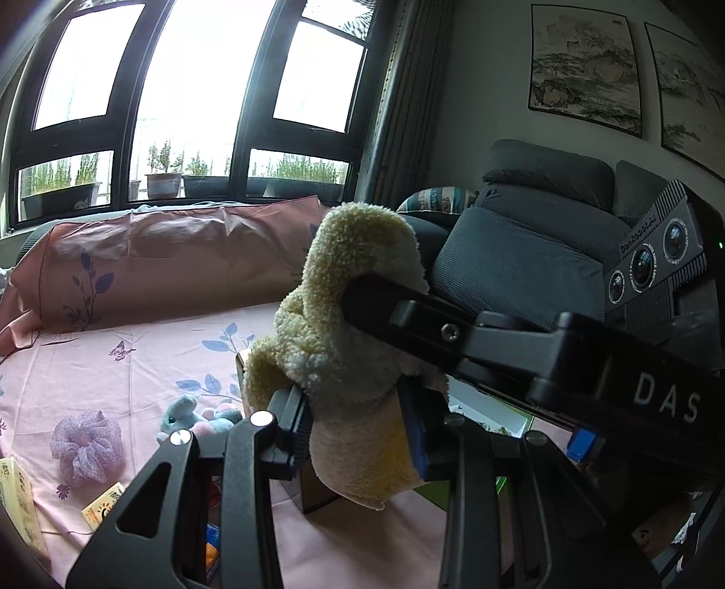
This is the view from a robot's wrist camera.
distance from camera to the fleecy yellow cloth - 0.094 m
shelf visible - no
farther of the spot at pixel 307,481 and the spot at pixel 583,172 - the spot at pixel 583,172
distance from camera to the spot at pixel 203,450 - 0.062 m
